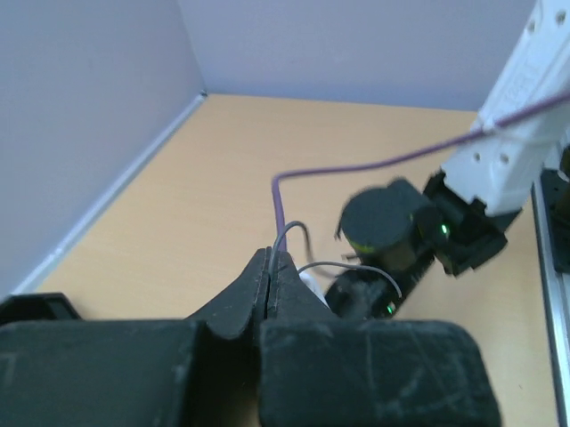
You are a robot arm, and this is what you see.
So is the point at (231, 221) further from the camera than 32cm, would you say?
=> Yes
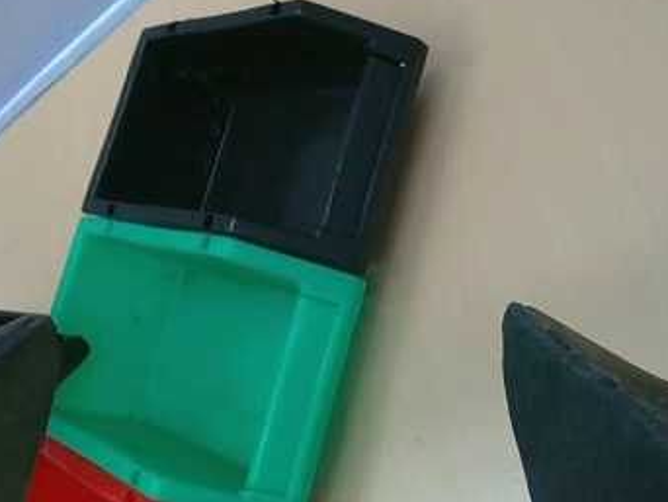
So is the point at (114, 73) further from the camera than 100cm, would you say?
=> No
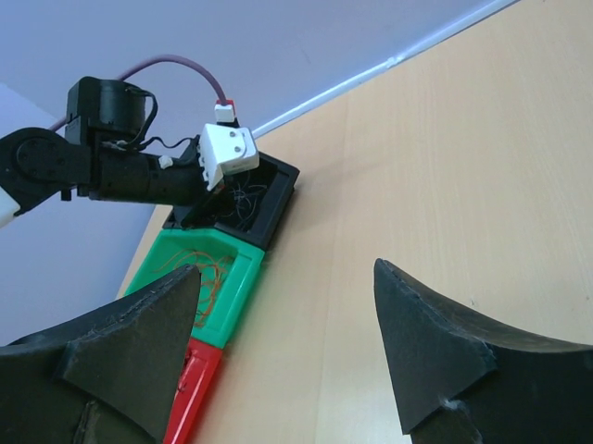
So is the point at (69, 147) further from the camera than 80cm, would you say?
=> No
